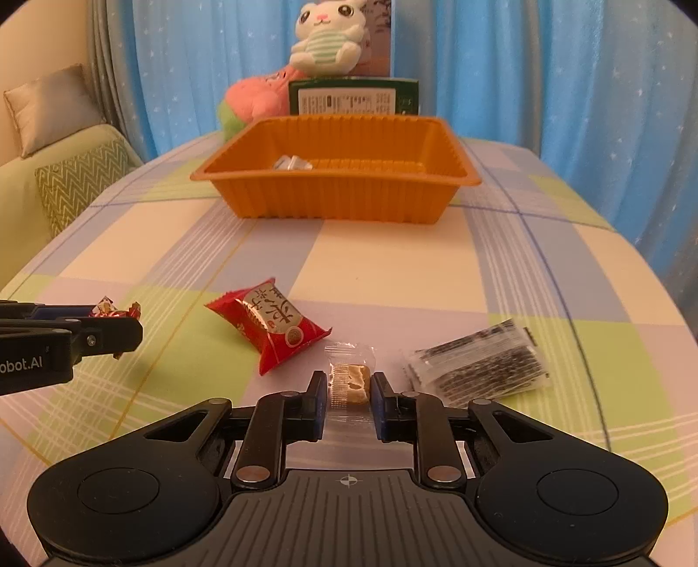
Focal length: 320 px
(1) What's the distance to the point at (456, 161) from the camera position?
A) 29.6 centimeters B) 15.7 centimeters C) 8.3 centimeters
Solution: A)
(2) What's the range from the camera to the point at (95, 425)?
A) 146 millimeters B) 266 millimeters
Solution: A)
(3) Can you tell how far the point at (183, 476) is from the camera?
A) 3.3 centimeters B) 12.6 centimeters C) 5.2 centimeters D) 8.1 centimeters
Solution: C)
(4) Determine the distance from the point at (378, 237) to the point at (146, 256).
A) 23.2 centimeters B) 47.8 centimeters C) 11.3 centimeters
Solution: A)
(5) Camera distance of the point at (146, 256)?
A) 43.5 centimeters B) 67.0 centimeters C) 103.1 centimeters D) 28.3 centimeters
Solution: D)
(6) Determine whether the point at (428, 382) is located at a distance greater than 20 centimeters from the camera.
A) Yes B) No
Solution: B)
